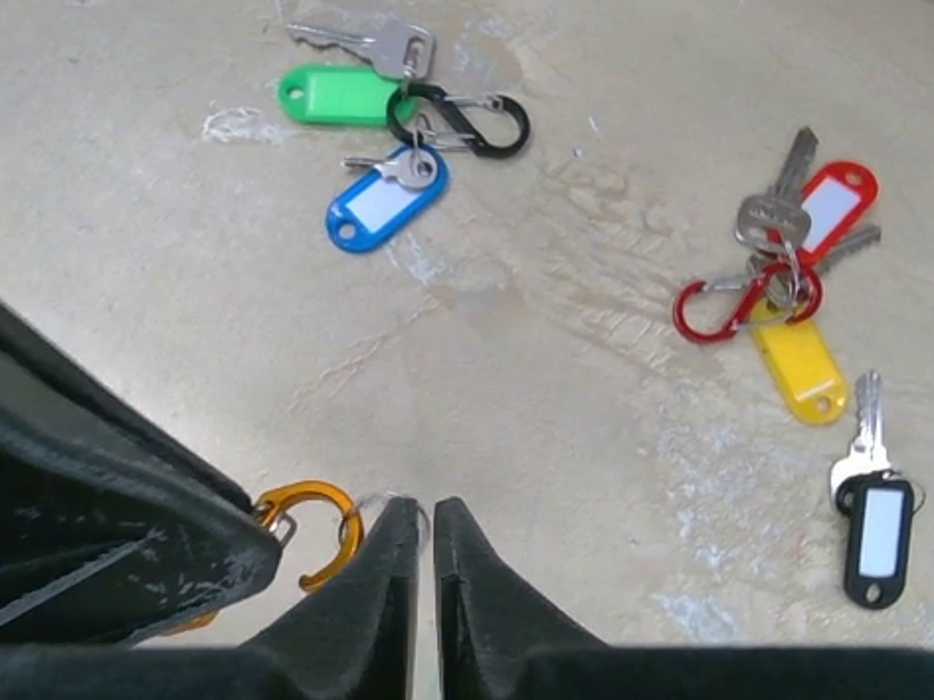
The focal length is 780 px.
Would tapping the red clip at pixel (810, 283) from the left move it closer to the middle of the image?
Answer: No.
If a robot used the blue tag at pixel (367, 214)'s position as its estimate of where the red clip at pixel (810, 283) is, which way would that estimate be off in the image, right or left?
Answer: Left.
